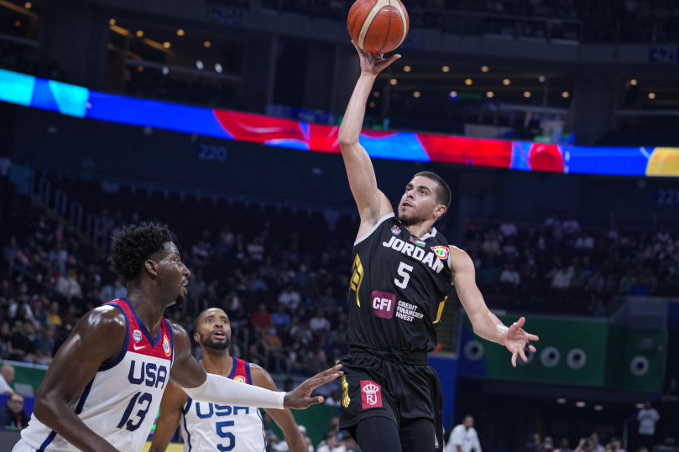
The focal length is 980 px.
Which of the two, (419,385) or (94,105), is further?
(94,105)

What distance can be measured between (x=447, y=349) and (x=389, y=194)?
23.5 feet

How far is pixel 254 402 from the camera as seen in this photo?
509 cm

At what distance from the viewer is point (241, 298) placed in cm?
2625

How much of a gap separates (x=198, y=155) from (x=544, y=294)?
11.9 m

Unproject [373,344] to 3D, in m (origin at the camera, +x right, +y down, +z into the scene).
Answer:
(0.19, 0.66, 5.47)

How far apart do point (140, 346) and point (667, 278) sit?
2665cm

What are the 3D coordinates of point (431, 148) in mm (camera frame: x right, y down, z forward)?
(2841, -2376, 30404)

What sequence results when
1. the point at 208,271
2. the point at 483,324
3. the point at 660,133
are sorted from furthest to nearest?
the point at 660,133, the point at 208,271, the point at 483,324

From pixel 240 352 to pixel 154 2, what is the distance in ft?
39.0

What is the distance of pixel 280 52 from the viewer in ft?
105

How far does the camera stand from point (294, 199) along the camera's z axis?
32964mm

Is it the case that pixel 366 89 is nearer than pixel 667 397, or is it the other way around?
pixel 366 89

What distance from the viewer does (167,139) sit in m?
32.0

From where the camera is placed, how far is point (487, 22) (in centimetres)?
3214

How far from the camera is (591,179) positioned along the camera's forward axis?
110ft

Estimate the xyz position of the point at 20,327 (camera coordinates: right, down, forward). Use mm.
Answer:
(-5738, 1827, 17563)

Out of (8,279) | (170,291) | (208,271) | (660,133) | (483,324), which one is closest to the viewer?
(170,291)

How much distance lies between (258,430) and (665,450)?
19911mm

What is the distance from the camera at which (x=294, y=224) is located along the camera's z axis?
31076mm

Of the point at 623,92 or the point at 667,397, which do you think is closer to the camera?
the point at 667,397

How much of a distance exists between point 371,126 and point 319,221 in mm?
3506

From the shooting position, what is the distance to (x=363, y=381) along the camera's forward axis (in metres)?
5.35
